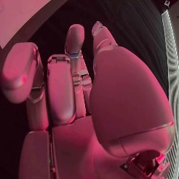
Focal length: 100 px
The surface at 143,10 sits 4.6 feet from the camera.
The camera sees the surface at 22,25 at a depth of 0.6 feet.
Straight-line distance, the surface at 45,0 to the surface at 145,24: 5.8 feet.
